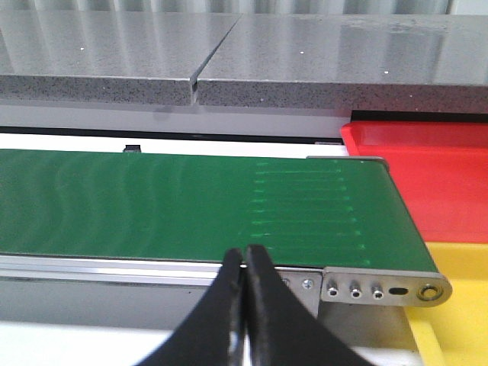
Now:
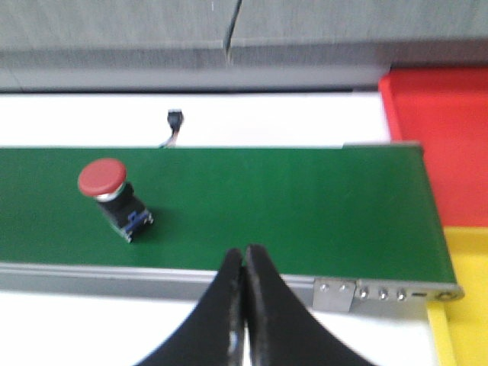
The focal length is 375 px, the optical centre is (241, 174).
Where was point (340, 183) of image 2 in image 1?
[303, 186]
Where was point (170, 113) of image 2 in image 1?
[127, 145]
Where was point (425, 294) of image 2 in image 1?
[406, 291]
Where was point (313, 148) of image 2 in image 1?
[274, 158]
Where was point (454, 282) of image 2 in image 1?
[436, 272]
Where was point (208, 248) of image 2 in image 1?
[143, 238]
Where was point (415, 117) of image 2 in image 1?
hidden
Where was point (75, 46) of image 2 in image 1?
[38, 75]
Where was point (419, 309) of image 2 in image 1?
[400, 331]
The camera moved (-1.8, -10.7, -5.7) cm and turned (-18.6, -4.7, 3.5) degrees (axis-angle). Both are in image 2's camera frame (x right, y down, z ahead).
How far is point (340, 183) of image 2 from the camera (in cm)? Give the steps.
Match in image 1: (303, 186)
Lens distortion: small
With the camera's turn undone = (303, 186) rotated by (18.6, 4.7, -3.5) degrees = (336, 55)
Parallax in y = 55 - 183 = -128 px
Pixels from centre = 55 - 174 = -119 px
Depth = (focal length × move down - pixels from centre × move ahead) / parallax = (375 × (-10.7) - (-119) × (-5.7)) / (-128) = (-4012.5 - 678.3) / (-128) = -4690.8 / (-128) = 36.6 cm
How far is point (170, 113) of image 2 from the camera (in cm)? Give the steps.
Match in image 1: (127, 145)
Lens distortion: small
With the camera's turn undone = (127, 145) rotated by (18.6, 4.7, -3.5) degrees = (147, 24)
Parallax in y = 24 - 113 = -89 px
Pixels from centre = 24 - 174 = -150 px
Depth = (focal length × move down - pixels from centre × move ahead) / parallax = (375 × (-10.7) - (-150) × (-5.7)) / (-89) = (-4012.5 - 855) / (-89) = -4867.5 / (-89) = 54.7 cm
